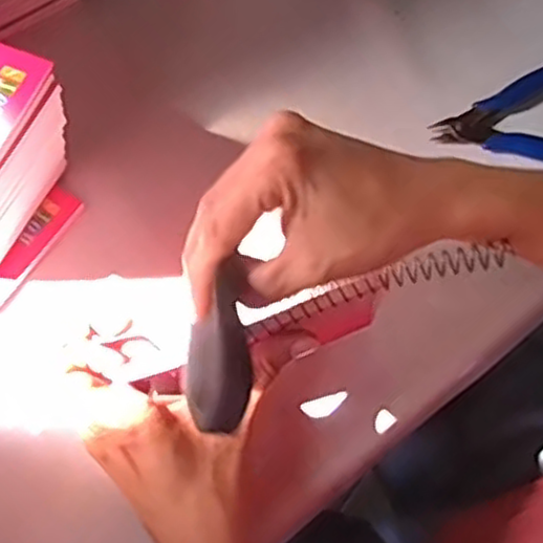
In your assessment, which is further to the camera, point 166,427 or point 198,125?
point 198,125

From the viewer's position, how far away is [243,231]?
297 mm

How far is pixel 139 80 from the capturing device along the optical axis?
470 millimetres

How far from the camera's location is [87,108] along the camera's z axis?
0.464 m

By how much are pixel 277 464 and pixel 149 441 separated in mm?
92

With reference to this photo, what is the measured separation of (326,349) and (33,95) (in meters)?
0.200

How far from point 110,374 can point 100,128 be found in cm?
19.0

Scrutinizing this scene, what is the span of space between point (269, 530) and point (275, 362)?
9.5cm

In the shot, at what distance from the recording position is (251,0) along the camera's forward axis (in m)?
0.485

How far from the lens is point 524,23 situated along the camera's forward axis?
0.474 meters

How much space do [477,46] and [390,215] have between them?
0.227 meters

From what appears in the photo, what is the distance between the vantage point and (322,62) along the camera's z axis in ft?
1.529

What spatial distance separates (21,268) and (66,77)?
13.2 cm

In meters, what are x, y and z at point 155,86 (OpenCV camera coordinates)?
(-0.074, -0.119, 0.469)

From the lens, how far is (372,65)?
0.463m

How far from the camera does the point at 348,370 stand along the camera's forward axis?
1.333 feet

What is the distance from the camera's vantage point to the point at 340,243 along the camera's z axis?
297mm

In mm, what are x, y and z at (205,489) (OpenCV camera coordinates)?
(-28, 91, 329)

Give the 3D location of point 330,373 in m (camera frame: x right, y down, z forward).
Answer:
(0.031, 0.053, 0.405)
